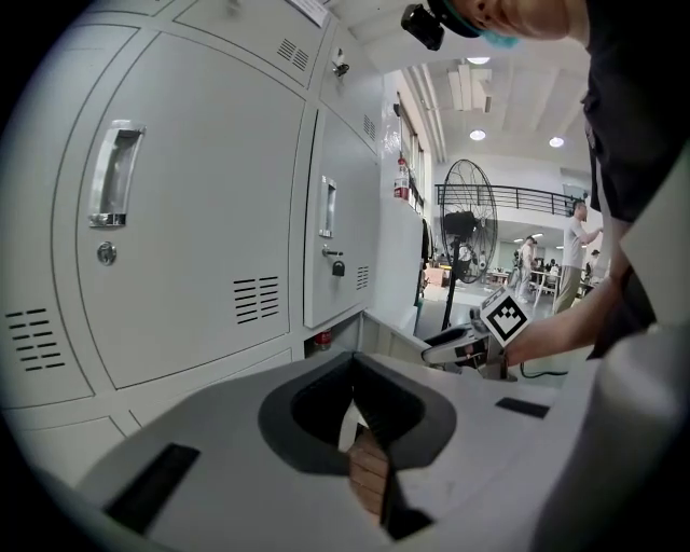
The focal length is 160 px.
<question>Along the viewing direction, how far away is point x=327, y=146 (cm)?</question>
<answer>26.3 cm.</answer>
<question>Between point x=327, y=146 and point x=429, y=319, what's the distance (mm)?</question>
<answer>2362 mm.</answer>
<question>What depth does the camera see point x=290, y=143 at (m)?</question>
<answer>0.208 m.</answer>
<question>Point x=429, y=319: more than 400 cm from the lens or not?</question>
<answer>Nope.</answer>
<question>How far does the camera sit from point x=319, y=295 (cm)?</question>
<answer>29.5 cm.</answer>
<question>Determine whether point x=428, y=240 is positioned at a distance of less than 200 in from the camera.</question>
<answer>Yep.</answer>
